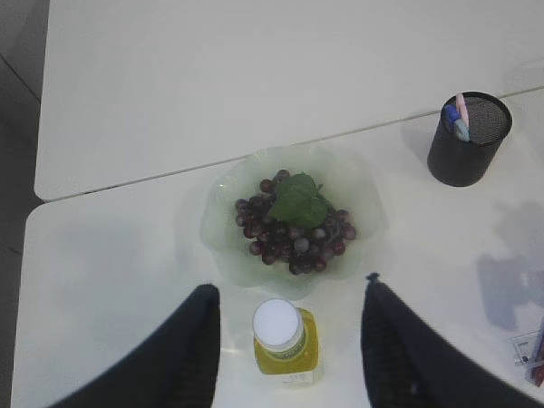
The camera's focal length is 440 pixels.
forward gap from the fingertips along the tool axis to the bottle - 0.193m
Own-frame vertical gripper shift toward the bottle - down
